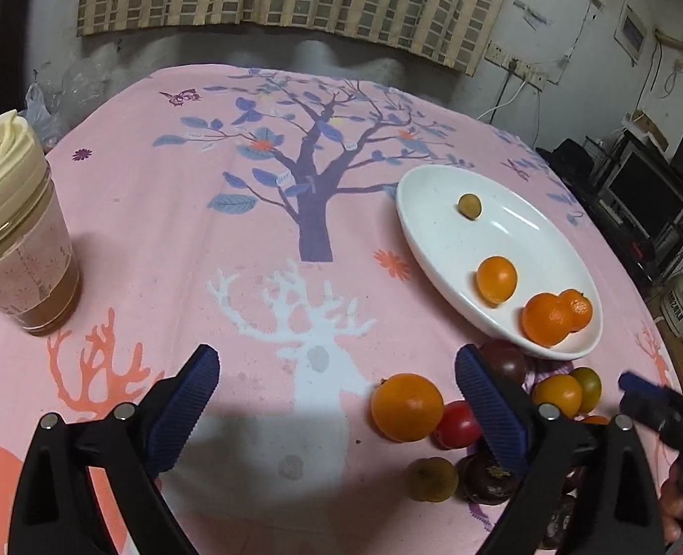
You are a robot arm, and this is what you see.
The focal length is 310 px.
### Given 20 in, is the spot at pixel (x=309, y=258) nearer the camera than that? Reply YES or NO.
YES

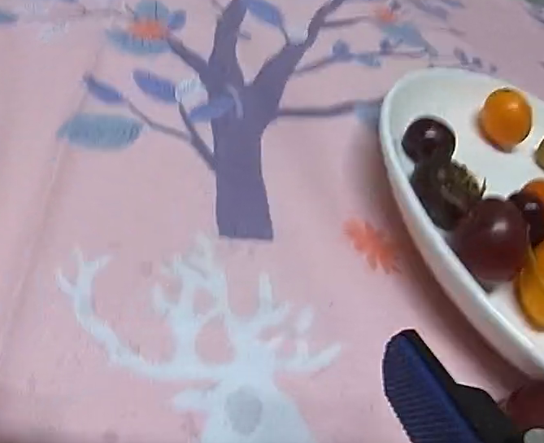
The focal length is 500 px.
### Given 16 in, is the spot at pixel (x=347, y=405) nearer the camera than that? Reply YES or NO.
YES

